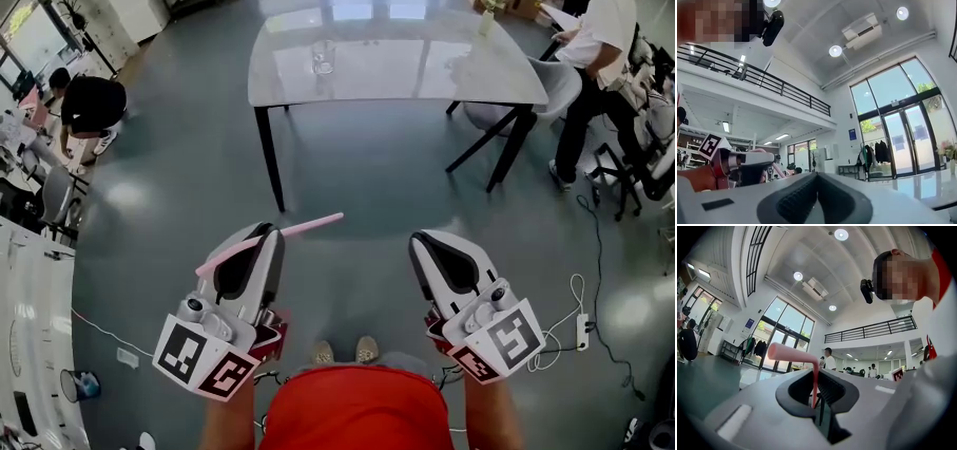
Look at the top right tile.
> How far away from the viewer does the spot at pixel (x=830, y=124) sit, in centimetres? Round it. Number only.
401
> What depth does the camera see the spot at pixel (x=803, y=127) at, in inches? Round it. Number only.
172
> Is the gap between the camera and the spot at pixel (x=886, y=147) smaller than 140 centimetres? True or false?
False
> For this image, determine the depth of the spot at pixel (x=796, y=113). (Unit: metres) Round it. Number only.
3.05
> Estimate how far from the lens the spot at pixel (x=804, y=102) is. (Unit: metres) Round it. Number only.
3.85
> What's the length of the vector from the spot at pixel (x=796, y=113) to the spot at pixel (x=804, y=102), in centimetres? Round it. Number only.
92
